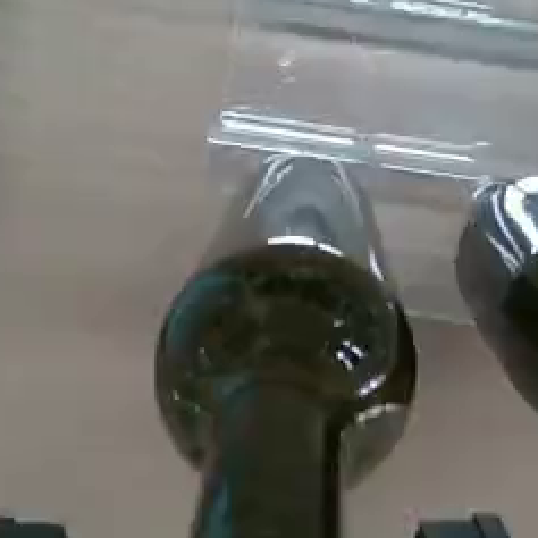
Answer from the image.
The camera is 0.577 meters above the work surface.
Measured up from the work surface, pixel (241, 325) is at 0.371 meters.
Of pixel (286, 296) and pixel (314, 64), pixel (286, 296) is higher.
